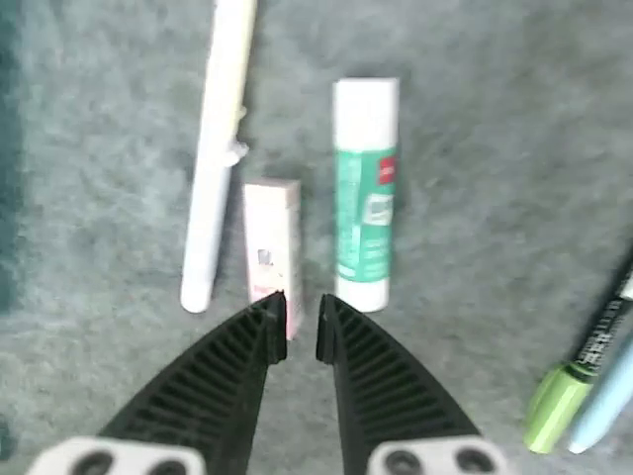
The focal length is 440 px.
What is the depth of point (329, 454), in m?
0.214
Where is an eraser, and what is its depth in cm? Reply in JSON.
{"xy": [272, 242], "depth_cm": 15.9}
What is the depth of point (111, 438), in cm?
7.7
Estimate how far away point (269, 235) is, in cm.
15.9
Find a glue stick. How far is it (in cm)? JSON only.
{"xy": [366, 193], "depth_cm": 15.0}
